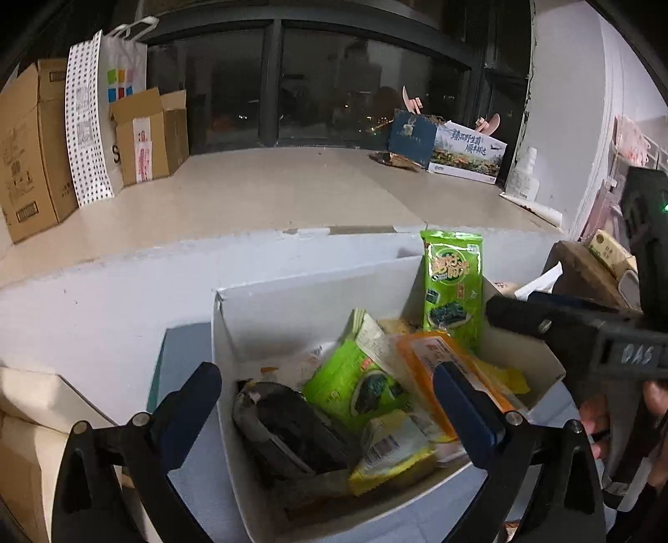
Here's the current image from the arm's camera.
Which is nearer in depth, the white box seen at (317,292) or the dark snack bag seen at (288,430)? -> dark snack bag
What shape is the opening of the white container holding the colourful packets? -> Its opening is roughly rectangular.
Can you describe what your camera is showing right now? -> An open white box full of colourful snack packets sits below a windowsill holding cardboard boxes and a paper bag, with black gripper fingers in the foreground.
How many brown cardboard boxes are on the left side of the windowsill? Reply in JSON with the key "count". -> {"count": 2}
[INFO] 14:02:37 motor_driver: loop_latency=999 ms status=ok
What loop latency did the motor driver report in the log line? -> The motor driver reported a loop latency of 999 ms.
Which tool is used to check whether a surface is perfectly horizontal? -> A spirit level
